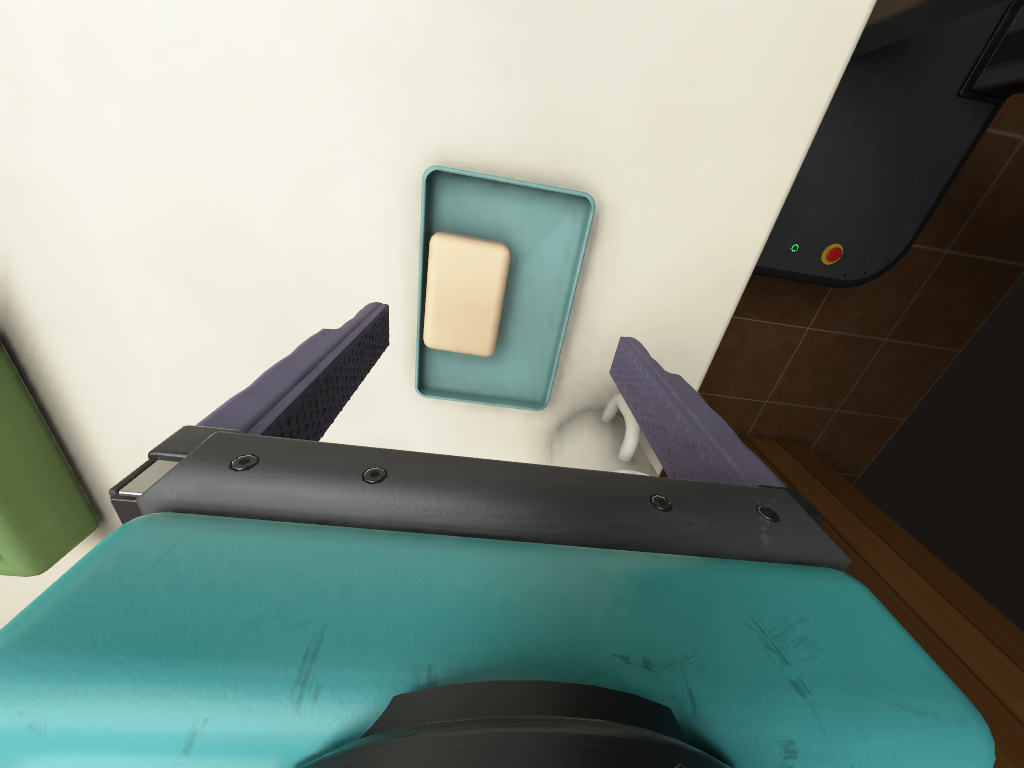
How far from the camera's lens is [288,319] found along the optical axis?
12.02 inches

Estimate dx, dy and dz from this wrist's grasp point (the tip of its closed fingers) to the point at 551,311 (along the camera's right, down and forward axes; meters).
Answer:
(0.037, -0.036, 0.096)

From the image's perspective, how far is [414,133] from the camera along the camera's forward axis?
24.5 centimetres

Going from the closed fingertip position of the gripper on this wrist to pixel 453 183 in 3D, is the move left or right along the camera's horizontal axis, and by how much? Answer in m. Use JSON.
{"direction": "left", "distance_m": 0.037}

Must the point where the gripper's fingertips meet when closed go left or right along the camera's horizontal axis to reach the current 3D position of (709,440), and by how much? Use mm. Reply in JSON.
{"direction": "right", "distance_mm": 70}

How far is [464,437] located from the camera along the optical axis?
1.205 ft

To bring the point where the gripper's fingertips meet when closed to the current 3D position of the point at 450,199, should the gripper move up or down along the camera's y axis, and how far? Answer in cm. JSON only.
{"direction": "up", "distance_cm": 10.8}

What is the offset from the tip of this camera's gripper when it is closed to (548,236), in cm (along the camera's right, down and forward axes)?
(3.2, -8.7, 6.8)

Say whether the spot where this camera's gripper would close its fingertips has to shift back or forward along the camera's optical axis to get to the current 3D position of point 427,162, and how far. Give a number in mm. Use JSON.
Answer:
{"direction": "forward", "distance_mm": 47}

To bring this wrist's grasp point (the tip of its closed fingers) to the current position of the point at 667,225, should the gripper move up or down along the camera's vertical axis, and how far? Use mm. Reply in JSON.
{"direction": "up", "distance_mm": 96}

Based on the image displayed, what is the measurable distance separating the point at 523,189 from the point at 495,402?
17.2 cm

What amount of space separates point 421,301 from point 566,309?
0.12m

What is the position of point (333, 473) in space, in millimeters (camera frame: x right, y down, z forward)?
(-34, 17, 70)

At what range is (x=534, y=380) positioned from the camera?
0.33 meters

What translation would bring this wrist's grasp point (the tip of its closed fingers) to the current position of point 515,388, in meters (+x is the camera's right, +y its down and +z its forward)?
(0.007, 0.029, 0.131)

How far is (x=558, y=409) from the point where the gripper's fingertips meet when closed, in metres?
0.16

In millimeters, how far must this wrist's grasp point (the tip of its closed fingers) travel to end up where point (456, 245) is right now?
95

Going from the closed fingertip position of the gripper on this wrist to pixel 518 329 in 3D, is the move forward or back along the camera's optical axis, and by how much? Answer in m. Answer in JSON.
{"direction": "forward", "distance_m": 0.104}

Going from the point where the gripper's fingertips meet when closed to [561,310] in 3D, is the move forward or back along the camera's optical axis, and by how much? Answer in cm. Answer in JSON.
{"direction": "forward", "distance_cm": 9.5}
